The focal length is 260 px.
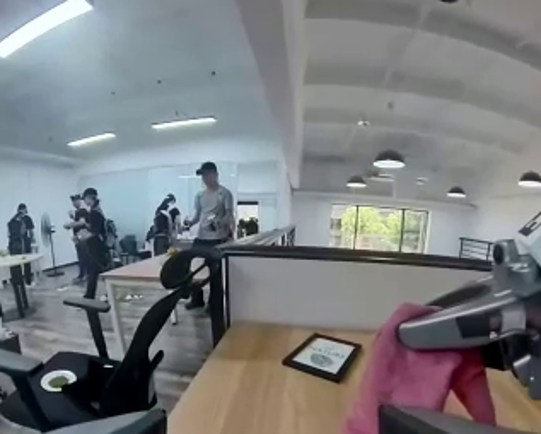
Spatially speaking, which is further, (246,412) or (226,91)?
(226,91)

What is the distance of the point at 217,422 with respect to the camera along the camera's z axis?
36.0 cm

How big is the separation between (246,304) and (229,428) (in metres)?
0.536

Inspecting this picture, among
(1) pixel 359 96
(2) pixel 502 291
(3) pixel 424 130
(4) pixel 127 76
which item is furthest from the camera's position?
(3) pixel 424 130

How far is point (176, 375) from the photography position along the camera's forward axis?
1.729 meters

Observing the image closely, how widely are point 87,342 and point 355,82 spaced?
5.824m

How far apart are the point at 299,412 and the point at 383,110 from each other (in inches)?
250.90

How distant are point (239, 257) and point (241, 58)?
4525 millimetres

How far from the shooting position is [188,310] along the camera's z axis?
125.66 inches

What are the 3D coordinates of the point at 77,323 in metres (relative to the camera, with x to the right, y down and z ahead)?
(-2.423, 1.171, 2.575)

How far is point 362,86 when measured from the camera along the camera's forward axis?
4.809 meters

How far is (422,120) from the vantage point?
566.2 centimetres

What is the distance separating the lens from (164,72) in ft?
14.984

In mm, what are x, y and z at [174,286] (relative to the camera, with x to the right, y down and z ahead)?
(-299, 204, 753)

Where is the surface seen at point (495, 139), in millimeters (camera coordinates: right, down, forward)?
(5512, -2306, 5374)

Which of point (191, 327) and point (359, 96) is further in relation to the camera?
point (359, 96)

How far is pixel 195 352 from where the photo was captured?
2.101 m

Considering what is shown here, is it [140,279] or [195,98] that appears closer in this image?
[140,279]

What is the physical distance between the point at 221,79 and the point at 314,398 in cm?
558.0

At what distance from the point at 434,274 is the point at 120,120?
23.826ft

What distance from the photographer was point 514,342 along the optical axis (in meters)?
0.153

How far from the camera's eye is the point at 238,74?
4.837 m

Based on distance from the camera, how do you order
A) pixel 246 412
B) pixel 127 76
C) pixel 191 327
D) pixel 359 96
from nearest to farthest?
pixel 246 412
pixel 191 327
pixel 127 76
pixel 359 96
